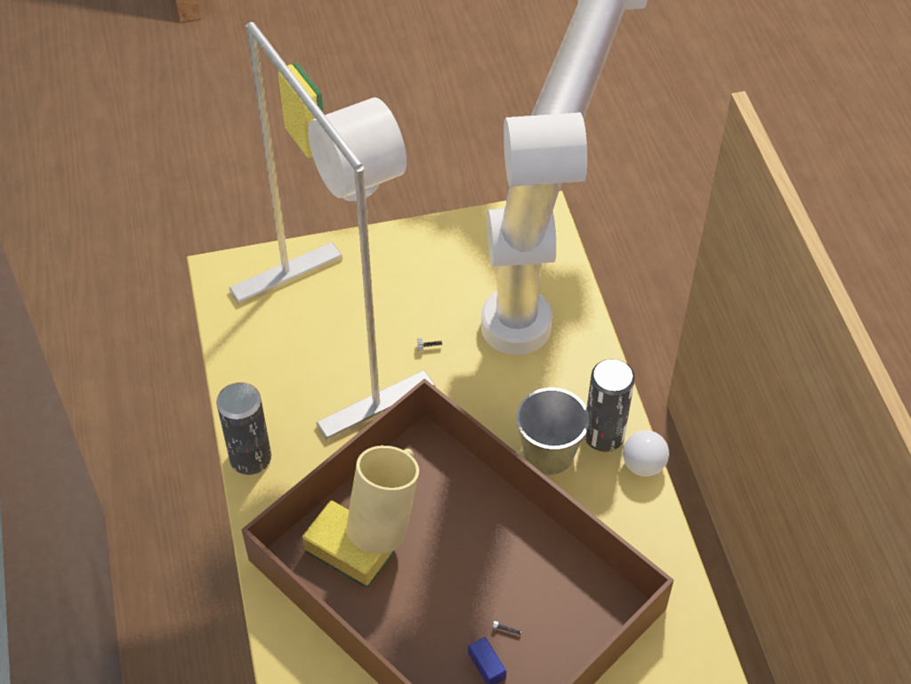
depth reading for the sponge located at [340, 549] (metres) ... 1.71
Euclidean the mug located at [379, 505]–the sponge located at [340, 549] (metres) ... 0.10
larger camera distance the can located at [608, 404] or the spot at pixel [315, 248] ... spot at pixel [315, 248]
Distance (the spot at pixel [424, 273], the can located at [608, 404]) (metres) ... 0.39
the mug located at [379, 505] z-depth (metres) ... 1.64
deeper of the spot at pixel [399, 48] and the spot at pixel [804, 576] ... spot at pixel [399, 48]
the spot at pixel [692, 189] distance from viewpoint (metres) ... 2.97
